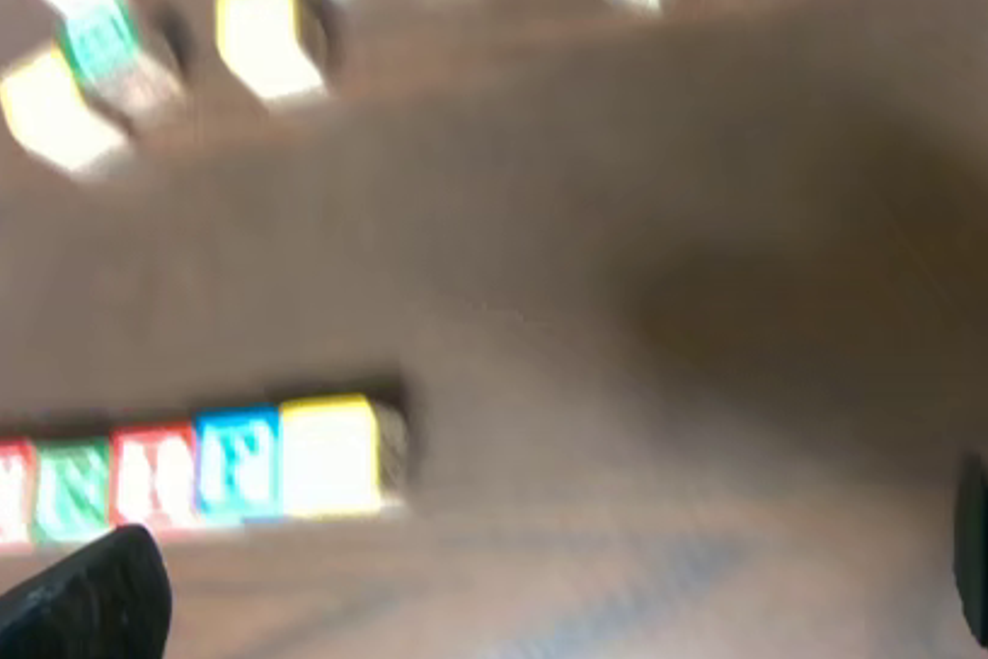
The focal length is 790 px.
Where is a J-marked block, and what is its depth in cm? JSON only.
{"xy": [272, 44], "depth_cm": 28.9}
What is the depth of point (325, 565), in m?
0.26
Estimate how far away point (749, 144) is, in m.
0.28
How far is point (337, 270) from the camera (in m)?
0.29
